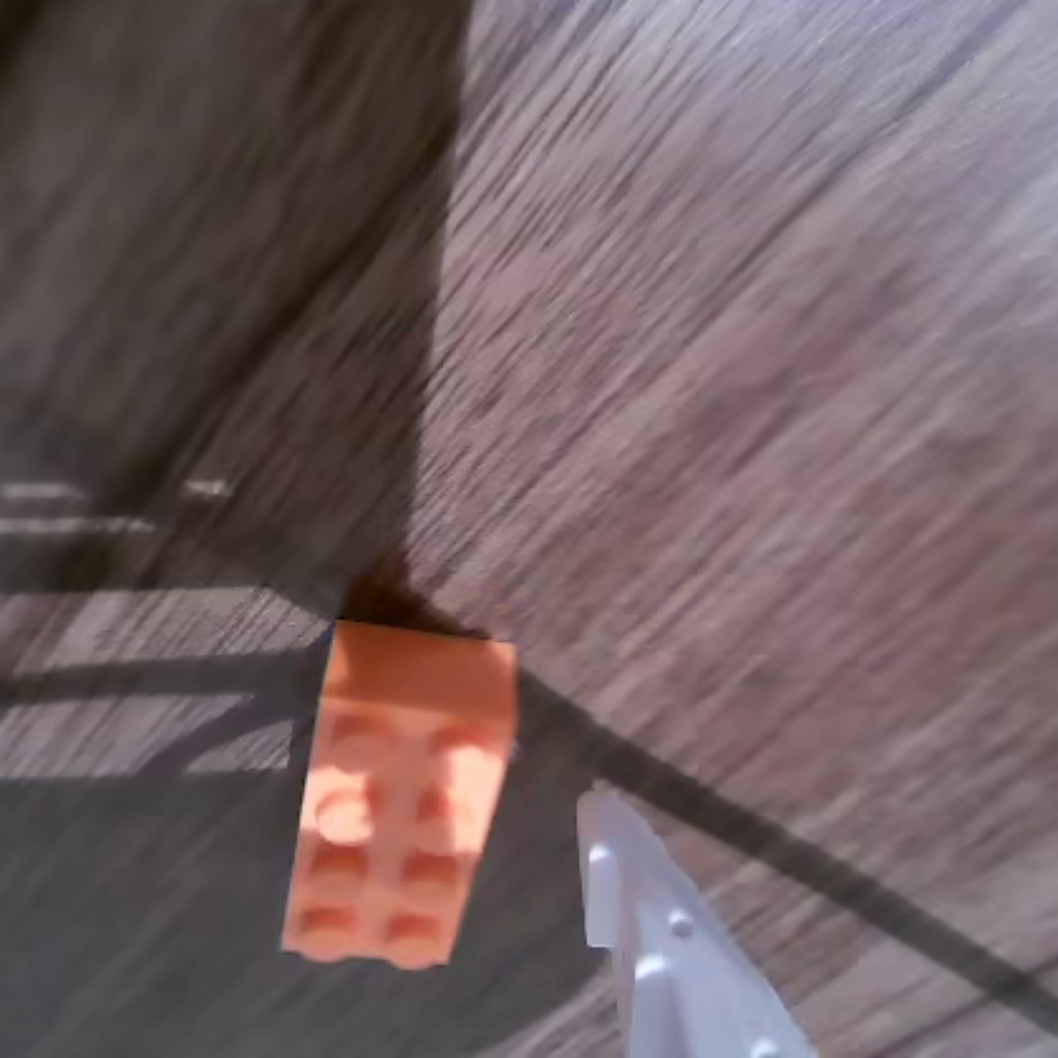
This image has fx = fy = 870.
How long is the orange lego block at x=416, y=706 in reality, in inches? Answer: 1.3
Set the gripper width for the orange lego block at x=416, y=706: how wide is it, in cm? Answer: 1.7
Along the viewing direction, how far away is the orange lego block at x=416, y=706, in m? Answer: 0.080
